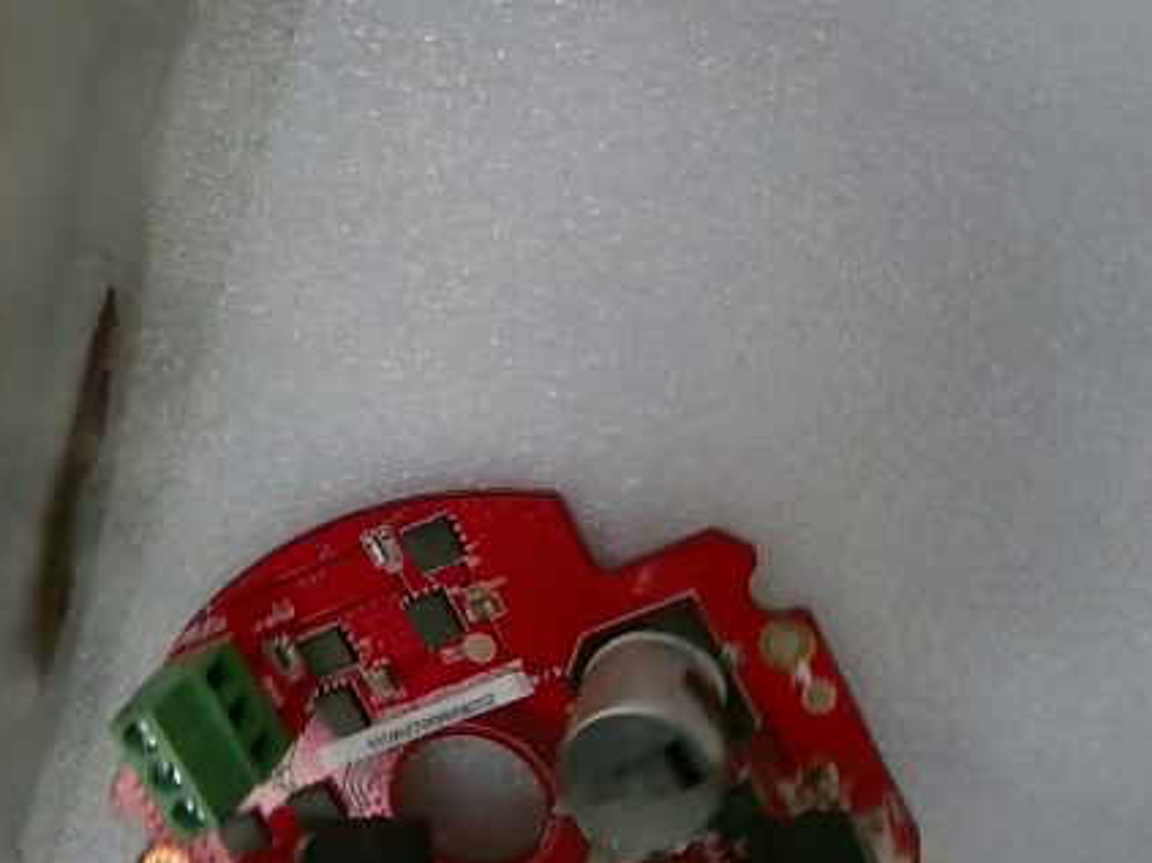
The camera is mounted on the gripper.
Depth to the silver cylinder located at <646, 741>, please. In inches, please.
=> Depth: 4.0 in.
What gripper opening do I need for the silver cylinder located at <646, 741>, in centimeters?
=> 1.6 cm, roughly.
